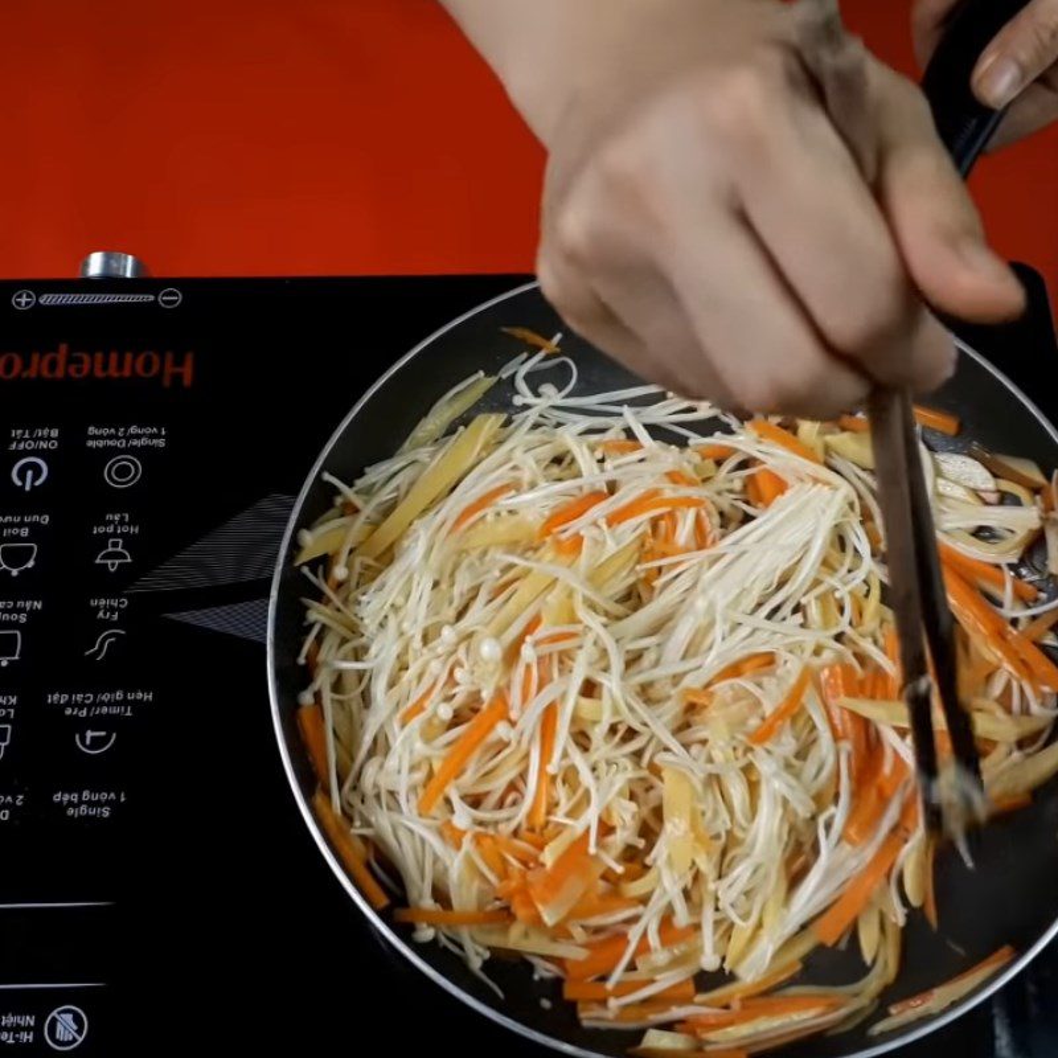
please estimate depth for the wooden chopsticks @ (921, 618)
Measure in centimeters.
49.9
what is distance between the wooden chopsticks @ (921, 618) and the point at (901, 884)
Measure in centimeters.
20.0
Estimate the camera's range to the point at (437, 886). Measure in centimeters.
66.7
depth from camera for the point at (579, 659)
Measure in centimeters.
67.9
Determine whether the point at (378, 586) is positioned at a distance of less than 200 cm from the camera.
yes
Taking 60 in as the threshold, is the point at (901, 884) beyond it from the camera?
no
